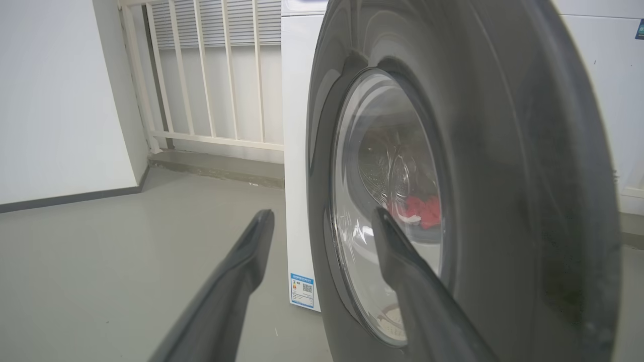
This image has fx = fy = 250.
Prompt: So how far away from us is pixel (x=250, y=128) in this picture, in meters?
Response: ~1.422 m

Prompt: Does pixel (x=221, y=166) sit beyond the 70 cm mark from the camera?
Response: yes

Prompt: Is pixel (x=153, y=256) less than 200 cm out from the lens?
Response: yes

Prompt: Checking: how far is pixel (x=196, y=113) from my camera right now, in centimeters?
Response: ~145.4 cm

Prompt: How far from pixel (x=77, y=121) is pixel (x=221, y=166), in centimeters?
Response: ~73.5 cm

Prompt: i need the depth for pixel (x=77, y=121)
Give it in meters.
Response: ~1.191 m

